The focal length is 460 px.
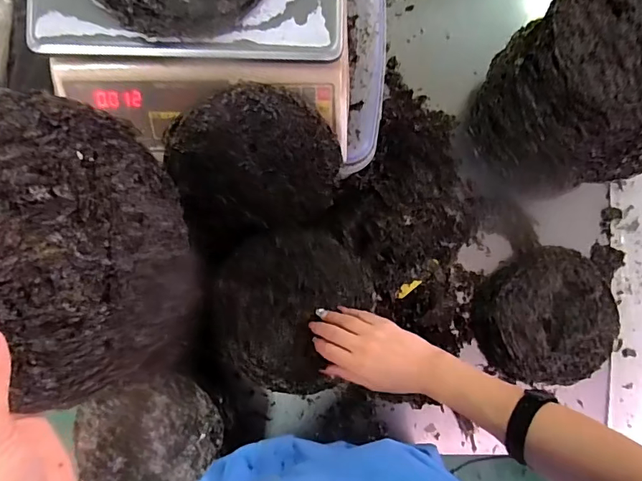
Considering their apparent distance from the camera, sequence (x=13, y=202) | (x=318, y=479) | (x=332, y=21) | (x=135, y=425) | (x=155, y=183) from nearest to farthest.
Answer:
(x=13, y=202) → (x=318, y=479) → (x=155, y=183) → (x=332, y=21) → (x=135, y=425)

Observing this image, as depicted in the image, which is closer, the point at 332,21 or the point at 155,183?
the point at 155,183

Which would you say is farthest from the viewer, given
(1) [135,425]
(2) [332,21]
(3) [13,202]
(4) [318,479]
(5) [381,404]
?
(5) [381,404]

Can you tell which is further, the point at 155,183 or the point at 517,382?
the point at 517,382

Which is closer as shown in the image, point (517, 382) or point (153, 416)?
point (153, 416)

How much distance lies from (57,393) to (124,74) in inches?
14.11

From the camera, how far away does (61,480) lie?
0.873 feet

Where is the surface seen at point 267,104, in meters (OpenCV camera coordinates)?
(-0.055, -0.142, 0.506)

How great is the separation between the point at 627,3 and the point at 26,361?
26.71 inches

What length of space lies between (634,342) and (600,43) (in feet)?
1.627

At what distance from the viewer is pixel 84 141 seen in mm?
318

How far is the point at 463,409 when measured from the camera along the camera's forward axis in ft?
1.518

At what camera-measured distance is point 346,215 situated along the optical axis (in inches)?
27.73

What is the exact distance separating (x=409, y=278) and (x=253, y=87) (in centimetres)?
38.6

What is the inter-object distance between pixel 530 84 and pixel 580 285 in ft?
1.087

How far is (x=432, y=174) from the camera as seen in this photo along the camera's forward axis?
30.14 inches

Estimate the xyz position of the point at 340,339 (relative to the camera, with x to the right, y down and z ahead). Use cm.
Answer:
(2.4, 11.8, 52.6)

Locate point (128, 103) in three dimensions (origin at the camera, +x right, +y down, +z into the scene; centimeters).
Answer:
(-21.3, -15.0, 54.3)

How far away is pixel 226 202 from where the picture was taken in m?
0.592

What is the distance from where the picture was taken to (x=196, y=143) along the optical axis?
529mm

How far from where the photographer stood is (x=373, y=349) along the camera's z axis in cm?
50.6

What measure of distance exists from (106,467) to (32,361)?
1.300ft

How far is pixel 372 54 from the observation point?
2.073 feet
